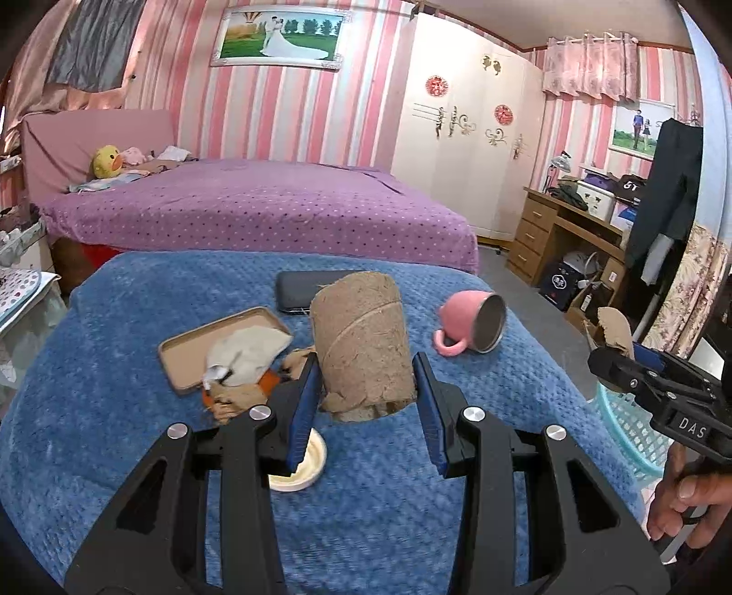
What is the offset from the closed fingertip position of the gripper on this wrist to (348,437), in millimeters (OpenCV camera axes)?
(-14, 88, 84)

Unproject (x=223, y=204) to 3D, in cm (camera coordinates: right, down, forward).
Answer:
(-49.9, -30.5, 87.4)

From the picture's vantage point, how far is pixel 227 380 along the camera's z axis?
20.3cm

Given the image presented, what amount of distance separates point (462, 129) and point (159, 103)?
2.93m

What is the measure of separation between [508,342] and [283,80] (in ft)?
9.51

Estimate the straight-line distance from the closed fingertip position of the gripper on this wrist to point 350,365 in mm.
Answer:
39

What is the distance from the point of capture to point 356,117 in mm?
2436

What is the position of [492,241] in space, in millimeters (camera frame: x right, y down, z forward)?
(1319, -515, 2700)

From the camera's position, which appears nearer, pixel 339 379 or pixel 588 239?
pixel 339 379

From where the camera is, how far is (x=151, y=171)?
1352 millimetres

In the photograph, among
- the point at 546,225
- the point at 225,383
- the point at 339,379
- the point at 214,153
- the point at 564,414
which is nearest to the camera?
the point at 339,379

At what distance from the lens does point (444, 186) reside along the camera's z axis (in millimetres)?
2357

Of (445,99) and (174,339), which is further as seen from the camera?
(445,99)

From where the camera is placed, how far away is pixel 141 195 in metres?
0.87

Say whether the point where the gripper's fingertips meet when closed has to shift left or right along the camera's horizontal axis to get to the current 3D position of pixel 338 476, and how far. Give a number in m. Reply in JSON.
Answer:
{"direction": "left", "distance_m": 0.020}

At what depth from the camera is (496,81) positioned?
1.90m

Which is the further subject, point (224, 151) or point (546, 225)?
point (224, 151)

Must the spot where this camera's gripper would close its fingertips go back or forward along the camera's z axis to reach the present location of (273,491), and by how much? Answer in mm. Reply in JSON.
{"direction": "forward", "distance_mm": 29}

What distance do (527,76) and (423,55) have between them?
3.864 feet

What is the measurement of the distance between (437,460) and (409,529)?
149mm

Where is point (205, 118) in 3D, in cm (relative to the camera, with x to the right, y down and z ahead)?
(-159.4, -171.4, 208.4)

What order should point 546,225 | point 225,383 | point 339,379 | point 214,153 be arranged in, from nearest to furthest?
point 339,379 → point 225,383 → point 546,225 → point 214,153

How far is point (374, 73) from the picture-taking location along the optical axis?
2.21 meters

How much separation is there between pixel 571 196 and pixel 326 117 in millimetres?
2315

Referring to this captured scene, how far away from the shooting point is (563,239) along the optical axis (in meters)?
1.76

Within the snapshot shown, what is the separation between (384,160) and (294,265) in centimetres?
230.1

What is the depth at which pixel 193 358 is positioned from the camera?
0.812ft
